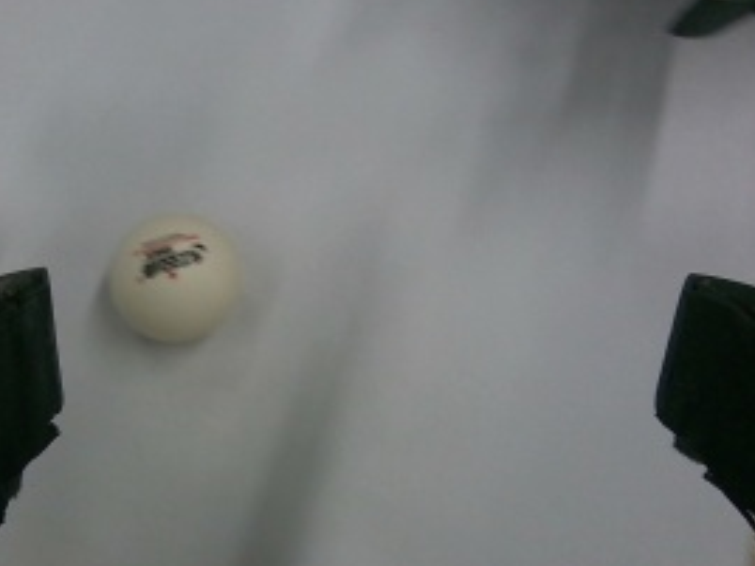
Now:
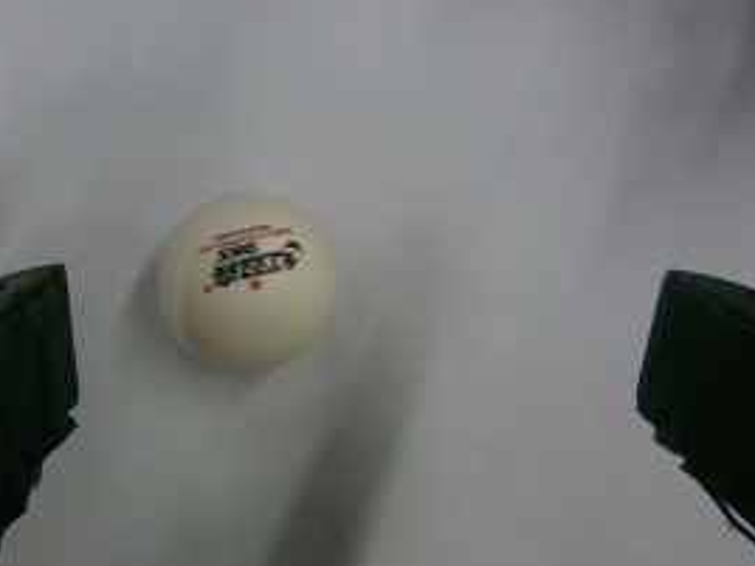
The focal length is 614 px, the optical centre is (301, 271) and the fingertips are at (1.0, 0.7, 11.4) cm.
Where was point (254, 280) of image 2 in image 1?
[171, 272]
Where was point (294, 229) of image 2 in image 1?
[201, 235]
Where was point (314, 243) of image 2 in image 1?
[219, 245]
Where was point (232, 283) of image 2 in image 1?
[156, 275]
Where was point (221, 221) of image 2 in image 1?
[148, 231]
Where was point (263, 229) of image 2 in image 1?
[178, 236]
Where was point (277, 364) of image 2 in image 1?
[201, 339]
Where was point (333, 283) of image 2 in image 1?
[236, 273]
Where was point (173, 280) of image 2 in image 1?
[118, 277]
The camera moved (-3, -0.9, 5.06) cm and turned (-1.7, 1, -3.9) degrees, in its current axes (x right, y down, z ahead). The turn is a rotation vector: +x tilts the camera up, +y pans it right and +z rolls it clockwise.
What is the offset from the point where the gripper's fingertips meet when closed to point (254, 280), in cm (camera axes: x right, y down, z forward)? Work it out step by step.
Same point in image 1: (171, 272)
Lens distortion: small
Corrected for the turn = (171, 272) rotated by (1.7, -1, 3.9) degrees = (161, 245)
Parallax in x = 161 - 254 = -93 px
Pixels from centre = 161 - 301 = -140 px
Depth = (focal length * move right - pixels from centre * move ahead) / parallax = (614 * (-3) - (-140) * 5.06) / (-93) = (-1842 - (-708.4)) / (-93) = -1133.6 / (-93) = 12.2 cm
Right of the camera = (x - centre x) * depth / focal length = (254 - 301) * 12.2 / 614 = -0.9 cm
Down from the camera = (y - centre y) * depth / focal length = (280 - 271) * 12.2 / 614 = 0.2 cm
Offset = (right, down, depth) - fingertips = (-0.9, 0.2, 12.2) - (1.0, 0.7, 11.4) = (-1.9, -0.5, 0.8) cm
Between the fingers? maybe
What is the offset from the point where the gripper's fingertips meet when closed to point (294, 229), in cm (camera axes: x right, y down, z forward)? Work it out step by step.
Same point in image 1: (201, 235)
Lens distortion: small
Corrected for the turn = (201, 235) rotated by (1.7, -1, 3.9) degrees = (193, 209)
Parallax in x = 193 - 294 = -101 px
Pixels from centre = 193 - 301 = -108 px
Depth = (focal length * move right - pixels from centre * move ahead) / parallax = (614 * (-3) - (-108) * 5.06) / (-101) = (-1842 - (-546.48)) / (-101) = -1295.52 / (-101) = 12.8 cm
Right of the camera = (x - centre x) * depth / focal length = (294 - 301) * 12.8 / 614 = -0.1 cm
Down from the camera = (y - centre y) * depth / focal length = (229 - 271) * 12.8 / 614 = -0.9 cm
Offset = (right, down, depth) - fingertips = (-0.1, -0.9, 12.8) - (1.0, 0.7, 11.4) = (-1.1, -1.6, 1.4) cm
Between the fingers? no
